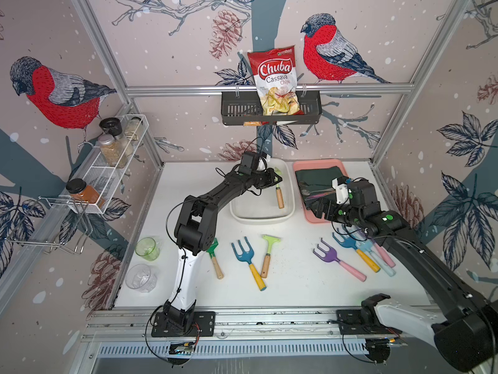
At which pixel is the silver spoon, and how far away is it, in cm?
(305, 192), 106.9 cm
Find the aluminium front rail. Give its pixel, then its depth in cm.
(232, 325), 75.7 cm
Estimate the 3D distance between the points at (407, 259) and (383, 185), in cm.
79.3
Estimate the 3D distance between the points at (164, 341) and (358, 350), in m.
0.61
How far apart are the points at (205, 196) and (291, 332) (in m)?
0.53
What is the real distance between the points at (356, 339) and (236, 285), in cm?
42.4
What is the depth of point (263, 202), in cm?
105.5
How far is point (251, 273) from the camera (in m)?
0.85
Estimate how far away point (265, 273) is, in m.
0.84
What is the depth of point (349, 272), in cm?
85.1
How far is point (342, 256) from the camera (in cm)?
89.2
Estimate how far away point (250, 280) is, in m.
0.84
